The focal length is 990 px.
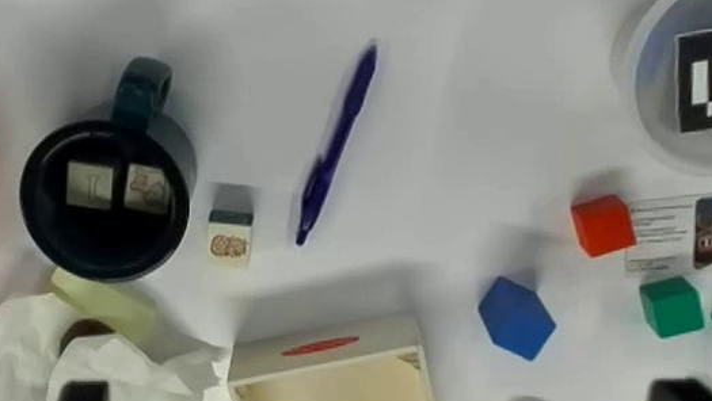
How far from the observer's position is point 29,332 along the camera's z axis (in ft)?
2.252

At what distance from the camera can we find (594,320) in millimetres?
724

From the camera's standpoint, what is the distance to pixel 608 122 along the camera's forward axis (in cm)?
68.3

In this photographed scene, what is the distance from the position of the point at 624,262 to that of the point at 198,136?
0.301 metres

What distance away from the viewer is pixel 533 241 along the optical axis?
705 millimetres

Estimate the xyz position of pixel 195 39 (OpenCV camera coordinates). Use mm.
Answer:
(-106, -105, 655)

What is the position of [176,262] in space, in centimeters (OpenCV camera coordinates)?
(-12.8, 4.4, 70.1)

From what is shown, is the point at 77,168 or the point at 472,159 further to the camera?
the point at 472,159

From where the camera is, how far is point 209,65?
26.01 inches

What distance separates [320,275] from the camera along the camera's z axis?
27.82 inches

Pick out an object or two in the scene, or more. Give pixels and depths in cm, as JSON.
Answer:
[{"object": "dark mug", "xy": [107, 201], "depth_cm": 63.3}, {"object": "pen", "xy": [341, 134], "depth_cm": 67.3}, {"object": "green square", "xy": [670, 306], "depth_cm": 69.0}, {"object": "red block", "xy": [604, 225], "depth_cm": 67.3}, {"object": "blue block", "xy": [517, 317], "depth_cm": 65.9}]

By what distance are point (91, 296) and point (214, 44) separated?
0.197m

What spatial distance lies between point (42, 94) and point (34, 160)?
0.252 ft

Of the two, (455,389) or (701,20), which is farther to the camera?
(455,389)

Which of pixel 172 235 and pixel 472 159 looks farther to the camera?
pixel 472 159

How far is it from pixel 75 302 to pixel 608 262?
1.212 feet

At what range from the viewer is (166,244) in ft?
2.015

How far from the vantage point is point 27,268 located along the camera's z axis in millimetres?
697
